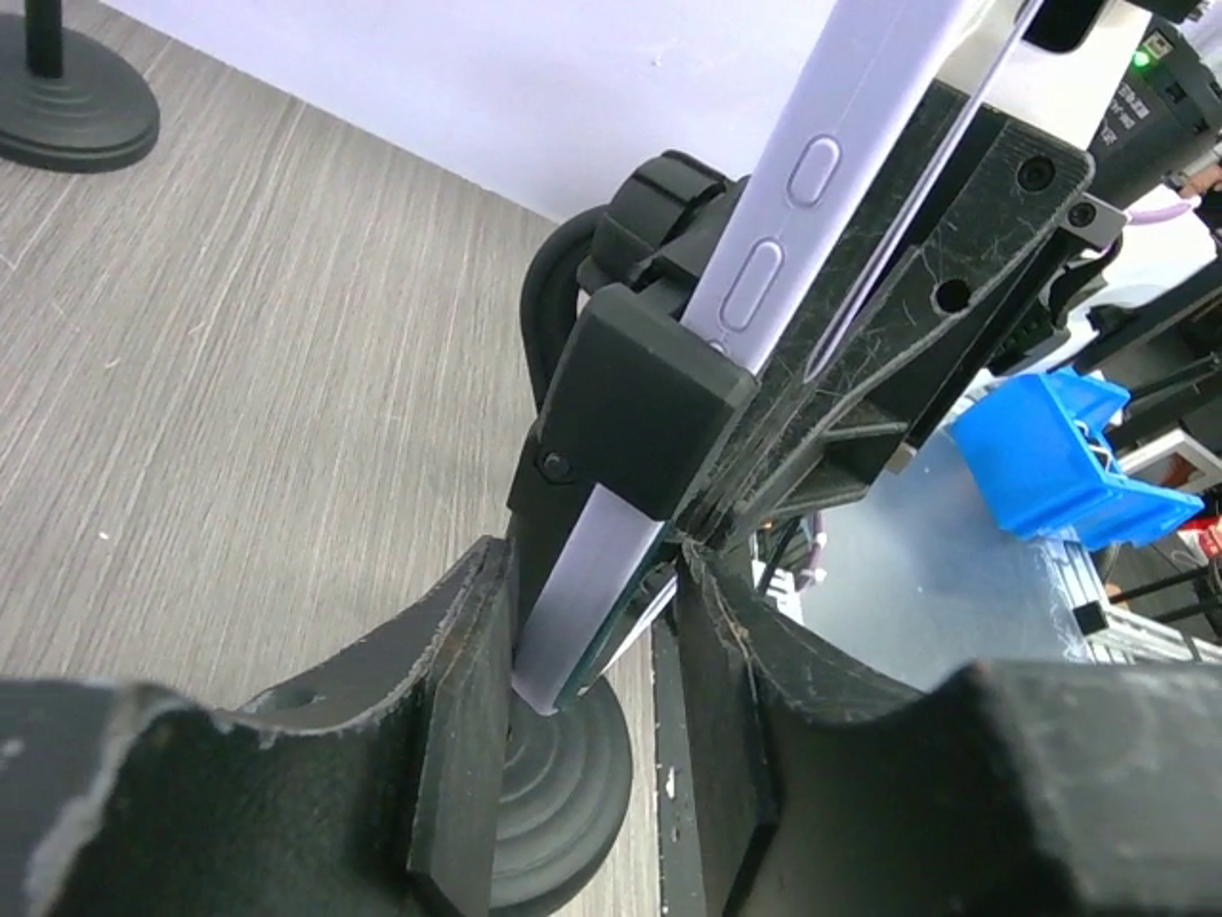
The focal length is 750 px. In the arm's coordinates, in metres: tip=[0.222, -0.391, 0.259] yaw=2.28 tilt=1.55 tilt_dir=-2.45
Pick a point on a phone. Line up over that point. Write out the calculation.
Phone: at (871, 65)
Spot straight below the gripper: (323, 817)
Error right in the picture ≈ -0.020 m (measured parallel to the ground, though from here the point appears right of the landing spot)
Error up in the picture ≈ 0.000 m
Picture right, in the arm's axes = (cos(yaw), sin(yaw)) = (cos(2.28), sin(2.28)) = (-0.651, 0.759)
Picture up, in the arm's axes = (-sin(yaw), cos(yaw)) = (-0.759, -0.651)
Move = error right × picture right + error up × picture up = -0.020 × (-0.651, 0.759) + 0.000 × (-0.759, -0.651) = (0.013, -0.015) m
Goal = tip + move = (0.222, -0.391) + (0.013, -0.015) = (0.235, -0.406) m
Length of the move = √(0.013² + (-0.015)²) = 0.01985 m
Lined up already (within 0.02 m)? 0.01985 < 0.02, so yes
